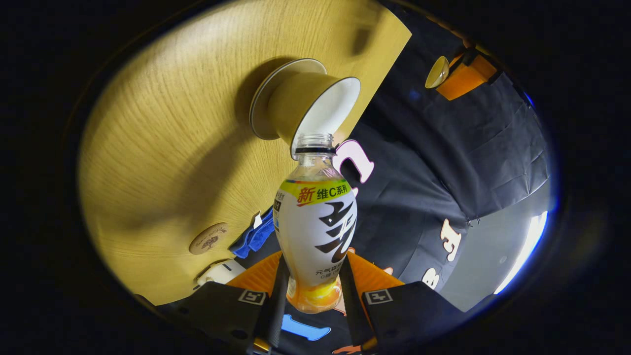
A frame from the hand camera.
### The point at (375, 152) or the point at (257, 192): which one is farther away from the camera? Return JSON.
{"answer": "point at (375, 152)"}

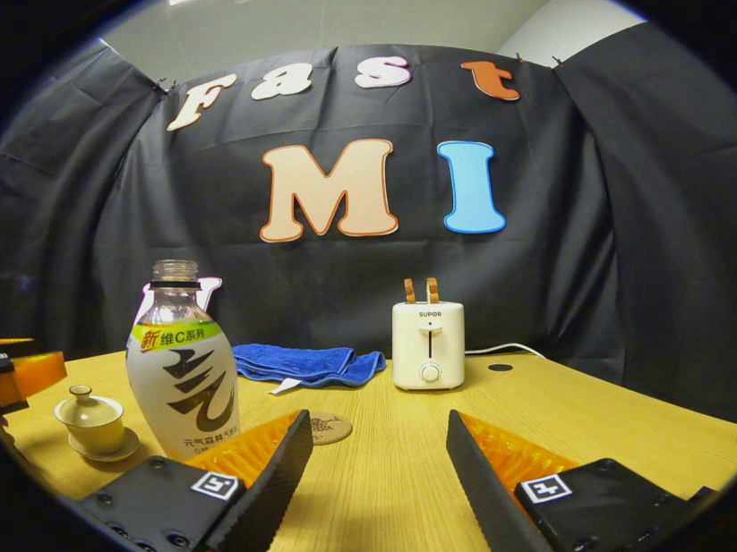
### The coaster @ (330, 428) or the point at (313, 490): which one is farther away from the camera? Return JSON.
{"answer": "coaster @ (330, 428)"}

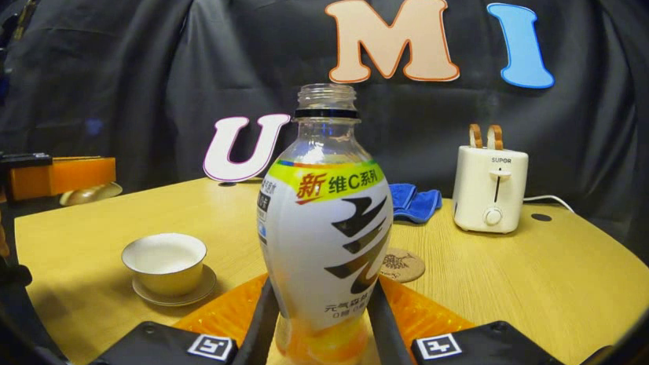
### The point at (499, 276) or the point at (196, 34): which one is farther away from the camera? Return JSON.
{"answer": "point at (196, 34)"}

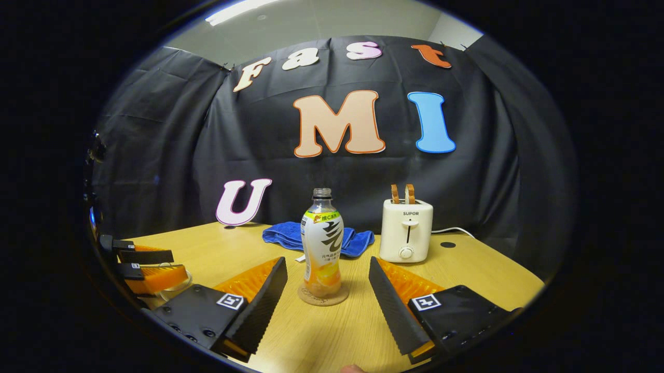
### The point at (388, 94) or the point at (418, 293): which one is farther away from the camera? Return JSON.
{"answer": "point at (388, 94)"}

